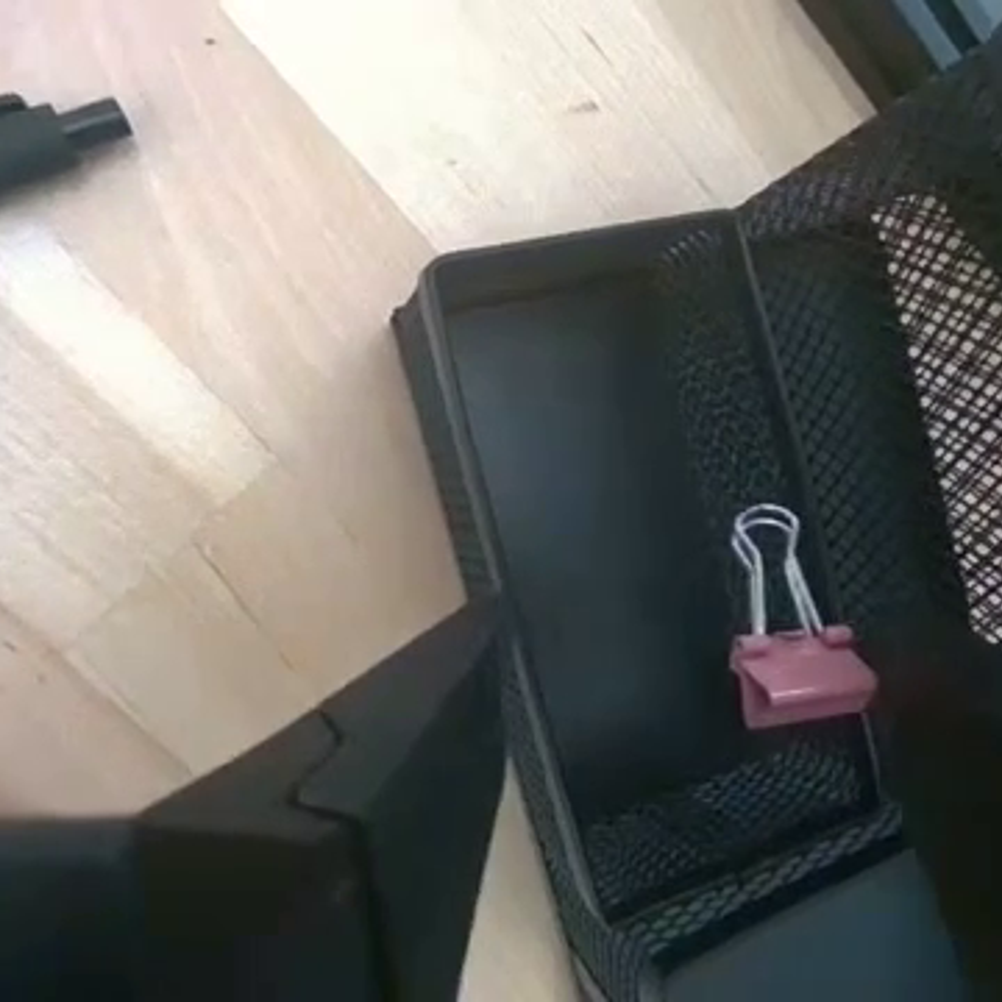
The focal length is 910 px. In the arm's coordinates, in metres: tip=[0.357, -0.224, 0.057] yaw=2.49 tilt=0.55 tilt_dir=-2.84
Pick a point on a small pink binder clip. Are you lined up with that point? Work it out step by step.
Small pink binder clip: pixel (802, 672)
Going straight down, the gripper lands at: (529, 621)
Offset right in the picture: about 0.010 m
Offset up in the picture: about -0.001 m
Picture right, in the arm's axes = (cos(yaw), sin(yaw)) = (cos(2.49), sin(2.49)) = (-0.795, 0.606)
Picture up, in the arm's axes = (-sin(yaw), cos(yaw)) = (-0.606, -0.795)
Move = offset right * picture right + offset up * picture up = 0.010 * (-0.795, 0.606) + (-0.001) * (-0.606, -0.795) = (-0.007, 0.007) m
Target = tip + move = (0.357, -0.224) + (-0.007, 0.007) = (0.350, -0.217) m
Distance to move = sqrt((-0.007)^2 + 0.007^2) = 0.010 m
Lined up (within 0.02 m)? 0.010 < 0.02, so yes
